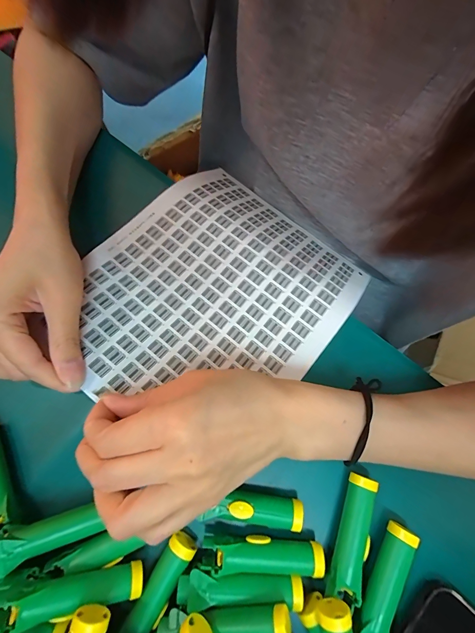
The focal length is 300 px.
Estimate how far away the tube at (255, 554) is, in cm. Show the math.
Edges: (203, 557), (324, 558)
True size: about 8.1 cm
Size in the image = sqrt((324 - 203)^2 + (558 - 557)^2) = 121 px
Distance = focal length * true size / size in the image = 300 * 8.1 / 121 = 20.1 cm
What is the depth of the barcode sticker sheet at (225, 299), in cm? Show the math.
Edges: (85, 277), (370, 279)
True size: about 25.4 cm
Size in the image = sqrt((370 - 85)^2 + (279 - 277)^2) = 285 px
Distance = focal length * true size / size in the image = 300 * 25.4 / 285 = 26.7 cm
